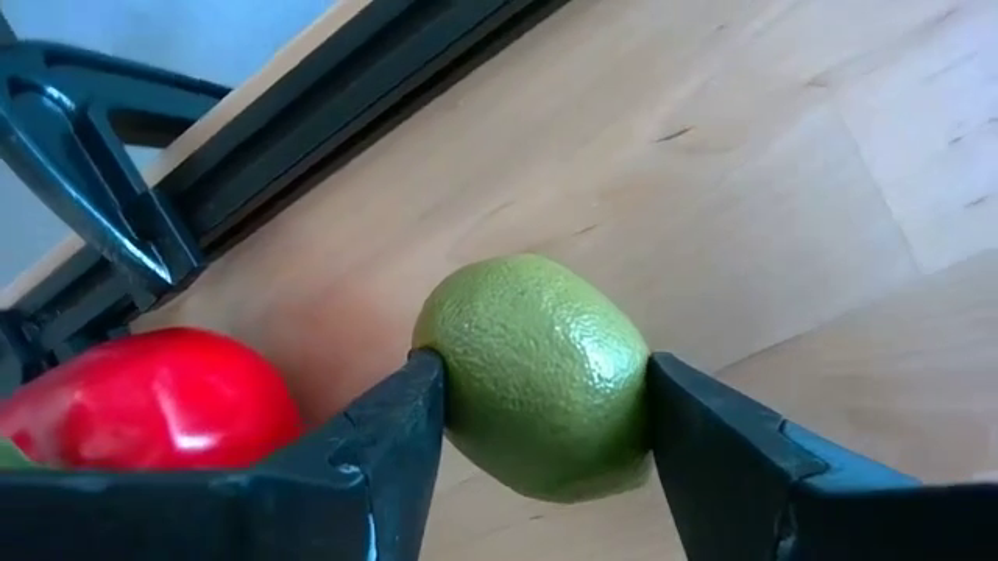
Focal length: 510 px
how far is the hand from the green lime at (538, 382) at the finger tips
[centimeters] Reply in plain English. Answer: 1.5 centimeters.
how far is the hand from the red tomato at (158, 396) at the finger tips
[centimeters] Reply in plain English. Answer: 8.8 centimeters.
